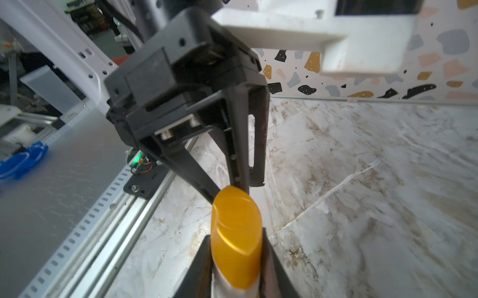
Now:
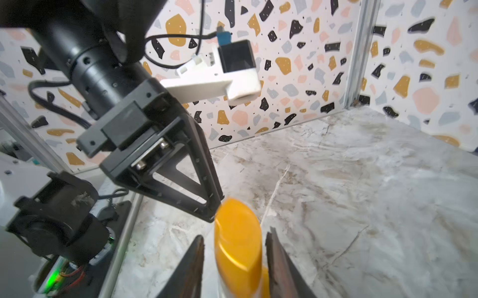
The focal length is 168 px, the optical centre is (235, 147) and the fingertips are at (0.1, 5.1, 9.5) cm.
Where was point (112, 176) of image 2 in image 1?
[134, 137]
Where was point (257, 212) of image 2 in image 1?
[305, 197]
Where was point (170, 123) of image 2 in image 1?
[205, 97]
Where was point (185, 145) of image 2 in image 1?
[221, 131]
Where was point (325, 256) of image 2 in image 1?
[366, 295]
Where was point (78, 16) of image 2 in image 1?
out of view
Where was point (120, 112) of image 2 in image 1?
[144, 60]
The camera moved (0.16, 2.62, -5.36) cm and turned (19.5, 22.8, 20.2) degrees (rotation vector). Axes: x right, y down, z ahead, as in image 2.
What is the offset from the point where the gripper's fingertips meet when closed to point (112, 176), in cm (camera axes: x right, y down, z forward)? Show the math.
In image 1: (134, 137)
Lens distortion: small
Corrected for the turn = (134, 137) rotated by (-19.5, -22.8, -20.2) degrees = (4, 280)
Parallax in x = 4 - 112 = -108 px
Pixels from centre = 4 - 235 = -231 px
Depth = (focal length * move right - pixels from centre * move ahead) / parallax = (168 * 0.16 - (-231) * (-5.36)) / (-108) = (26.88 - 1238.16) / (-108) = -1211.28 / (-108) = 11.2 cm
Right of the camera = (x - centre x) * depth / focal length = (112 - 235) * 11.2 / 168 = -8.2 cm
Down from the camera = (y - centre y) * depth / focal length = (176 - 147) * 11.2 / 168 = 1.9 cm
Offset = (right, down, depth) - fingertips = (-8.2, 1.9, 11.2) - (0.1, 5.1, 9.5) = (-8.3, -3.2, 1.7) cm
Would the fingertips close on that exact spot? no
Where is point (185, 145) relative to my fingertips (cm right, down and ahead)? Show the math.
In image 1: (221, 131)
Lens distortion: small
Corrected for the turn = (221, 131) rotated by (-19.5, -22.8, -20.2) degrees = (152, 211)
Parallax in y = 211 - 145 = 66 px
Pixels from centre = 211 - 147 = 64 px
Depth = (focal length * move down - pixels from centre * move ahead) / parallax = (168 * 2.62 - 64 * (-5.36)) / 66 = (440.16 - (-343.04)) / 66 = 783.2 / 66 = 11.9 cm
Right of the camera = (x - centre x) * depth / focal length = (185 - 235) * 11.9 / 168 = -3.5 cm
Down from the camera = (y - centre y) * depth / focal length = (145 - 147) * 11.9 / 168 = -0.1 cm
Offset = (right, down, depth) - fingertips = (-3.5, -0.1, 11.9) - (0.1, 5.1, 9.5) = (-3.6, -5.2, 2.4) cm
Would the fingertips close on that exact spot? no
